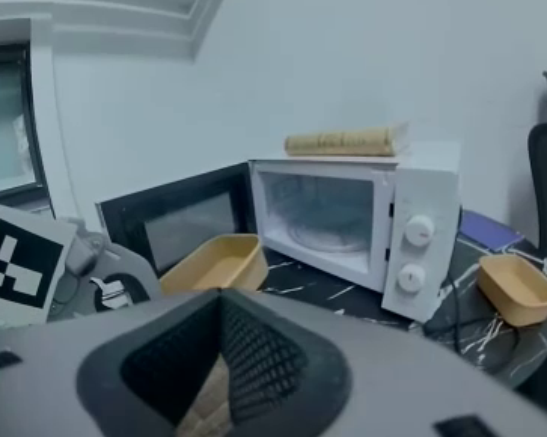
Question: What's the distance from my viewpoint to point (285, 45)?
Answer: ~902 millimetres

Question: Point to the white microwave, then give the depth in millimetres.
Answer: (359, 226), 583 millimetres

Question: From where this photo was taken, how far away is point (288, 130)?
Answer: ~1074 millimetres

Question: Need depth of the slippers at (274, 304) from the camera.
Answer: I'd need a view that shows the slippers, and this one doesn't.

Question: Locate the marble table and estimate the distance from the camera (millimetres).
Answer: (336, 294), 462 millimetres

